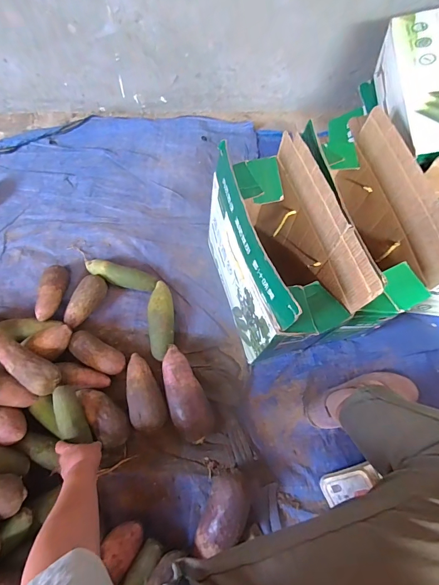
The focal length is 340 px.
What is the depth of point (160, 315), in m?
0.788
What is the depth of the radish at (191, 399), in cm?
74.5
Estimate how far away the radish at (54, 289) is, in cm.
83.5
